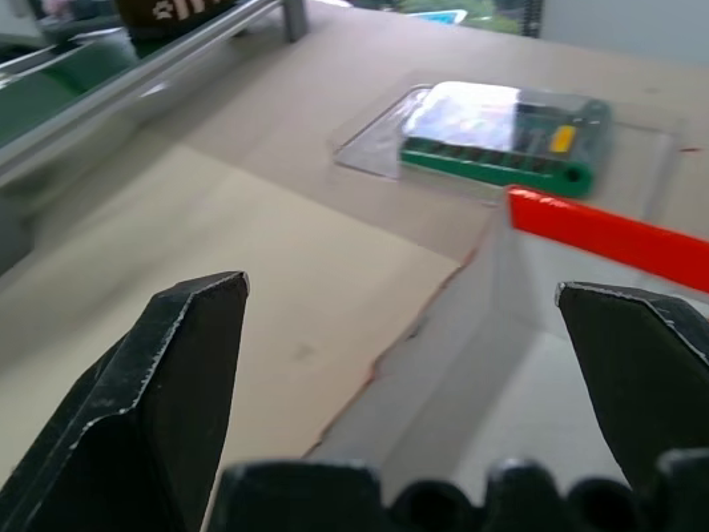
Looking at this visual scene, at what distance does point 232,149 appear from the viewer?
46.9cm

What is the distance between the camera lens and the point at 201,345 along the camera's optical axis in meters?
0.08

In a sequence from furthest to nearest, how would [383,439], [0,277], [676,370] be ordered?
[0,277]
[383,439]
[676,370]

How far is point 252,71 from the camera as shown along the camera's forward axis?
1.948ft

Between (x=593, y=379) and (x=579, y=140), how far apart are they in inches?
13.55

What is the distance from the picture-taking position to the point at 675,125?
0.42 m

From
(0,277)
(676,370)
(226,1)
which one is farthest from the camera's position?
(226,1)

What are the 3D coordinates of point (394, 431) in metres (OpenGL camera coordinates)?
(0.018, -0.073, -0.230)

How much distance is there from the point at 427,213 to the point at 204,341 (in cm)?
30.7

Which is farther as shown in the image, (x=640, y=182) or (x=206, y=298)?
(x=640, y=182)

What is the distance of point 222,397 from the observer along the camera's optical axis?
8.5 centimetres

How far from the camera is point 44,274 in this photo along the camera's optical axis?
364 mm

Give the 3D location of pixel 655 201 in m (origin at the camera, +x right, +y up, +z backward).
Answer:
(0.206, 0.044, -0.351)

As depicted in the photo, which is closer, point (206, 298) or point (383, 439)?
point (206, 298)

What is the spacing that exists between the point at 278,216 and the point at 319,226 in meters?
0.04

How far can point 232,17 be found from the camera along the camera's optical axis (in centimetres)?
51.7

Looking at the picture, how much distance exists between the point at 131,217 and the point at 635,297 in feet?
1.29

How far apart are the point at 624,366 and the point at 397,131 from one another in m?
0.40

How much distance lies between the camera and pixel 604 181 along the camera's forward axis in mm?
371

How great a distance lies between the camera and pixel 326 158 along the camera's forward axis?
0.44 meters

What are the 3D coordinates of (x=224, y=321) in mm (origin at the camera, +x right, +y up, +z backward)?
(-22, -9, -88)

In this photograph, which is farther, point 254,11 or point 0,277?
point 254,11

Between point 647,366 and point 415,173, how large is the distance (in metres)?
0.34
